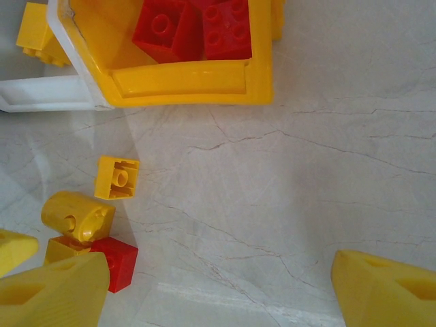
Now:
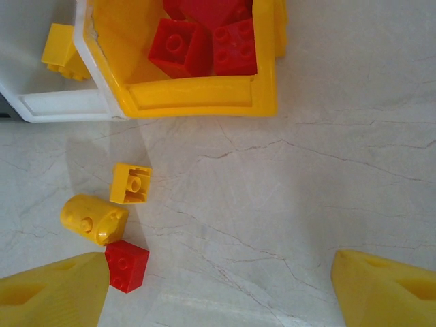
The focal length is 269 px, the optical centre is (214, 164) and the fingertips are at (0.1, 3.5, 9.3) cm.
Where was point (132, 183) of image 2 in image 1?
[118, 176]
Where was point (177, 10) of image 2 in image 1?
out of view
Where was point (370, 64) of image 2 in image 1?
[373, 48]
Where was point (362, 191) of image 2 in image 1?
[362, 185]
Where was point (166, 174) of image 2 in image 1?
[155, 167]
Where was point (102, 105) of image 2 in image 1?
[84, 92]
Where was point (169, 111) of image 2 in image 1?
[156, 99]
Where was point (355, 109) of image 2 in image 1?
[356, 97]
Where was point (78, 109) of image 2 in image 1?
[58, 97]
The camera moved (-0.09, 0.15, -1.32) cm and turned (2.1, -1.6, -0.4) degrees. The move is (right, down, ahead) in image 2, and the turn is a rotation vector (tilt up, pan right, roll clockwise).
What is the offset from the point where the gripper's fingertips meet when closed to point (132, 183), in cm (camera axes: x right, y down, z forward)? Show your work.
Same point in image 1: (118, 176)
Lens distortion: small
Corrected for the turn = (118, 176) rotated by (-2.1, 1.6, 0.4) degrees = (126, 185)
Shift in x = 126 − 132 = -6 px, too small to triangulate
Depth by eye ≈ 22.4 cm
Right of the camera = (x − centre x) × depth ÷ focal length = (132 − 214) × 22.4 ÷ 269 = -6.8 cm
Down from the camera = (y − centre y) × depth ÷ focal length = (183 − 164) × 22.4 ÷ 269 = 1.6 cm
Offset = (right, down, depth) − fingertips = (-6.8, 1.6, 22.4) − (0.1, 3.5, 9.3) = (-6.9, -1.9, 13.1) cm
Between the fingers? no
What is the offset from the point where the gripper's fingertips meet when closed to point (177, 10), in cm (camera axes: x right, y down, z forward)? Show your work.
Same point in image 1: out of view, so can't triangulate
Depth by eye ≈ 22.4 cm
Right of the camera ≈ -3.1 cm
Down from the camera ≈ -13.0 cm
Offset = (right, down, depth) − fingertips = (-3.1, -13.0, 22.4) − (0.1, 3.5, 9.3) = (-3.2, -16.5, 13.1) cm
Between the fingers? no
